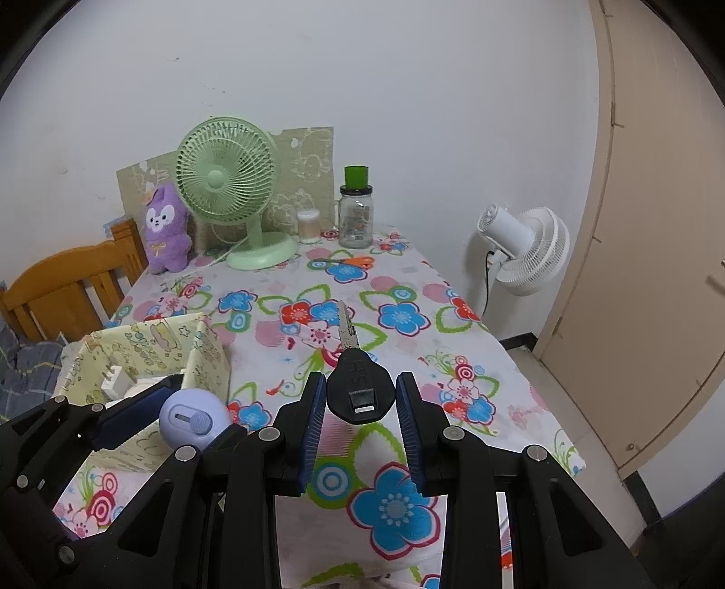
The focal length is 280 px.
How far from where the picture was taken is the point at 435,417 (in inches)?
3.50

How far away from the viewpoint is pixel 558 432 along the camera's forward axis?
24.9cm

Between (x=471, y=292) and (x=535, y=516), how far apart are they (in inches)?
40.75

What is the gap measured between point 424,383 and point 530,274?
0.53 m

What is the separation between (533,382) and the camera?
1.17 meters

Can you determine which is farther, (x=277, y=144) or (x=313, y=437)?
(x=277, y=144)

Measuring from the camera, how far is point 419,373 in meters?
0.34

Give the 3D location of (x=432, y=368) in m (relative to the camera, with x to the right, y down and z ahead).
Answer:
(0.093, 0.075, 0.345)

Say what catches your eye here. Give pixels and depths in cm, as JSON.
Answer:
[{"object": "key", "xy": [359, 394], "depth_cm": 11.7}, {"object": "lilac cutter", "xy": [193, 419], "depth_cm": 11.2}]

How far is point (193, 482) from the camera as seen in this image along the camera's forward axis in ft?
0.18

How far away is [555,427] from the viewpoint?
25.4 cm

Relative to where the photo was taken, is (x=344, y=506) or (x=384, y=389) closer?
(x=384, y=389)

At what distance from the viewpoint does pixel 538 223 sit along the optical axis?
657 mm

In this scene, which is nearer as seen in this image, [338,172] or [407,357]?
[407,357]

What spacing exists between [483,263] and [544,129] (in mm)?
566

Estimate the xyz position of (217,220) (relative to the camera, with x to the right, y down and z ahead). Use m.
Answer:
(-0.280, -0.176, 0.475)

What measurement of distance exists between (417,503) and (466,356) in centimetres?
21.1

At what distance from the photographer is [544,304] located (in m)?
1.17
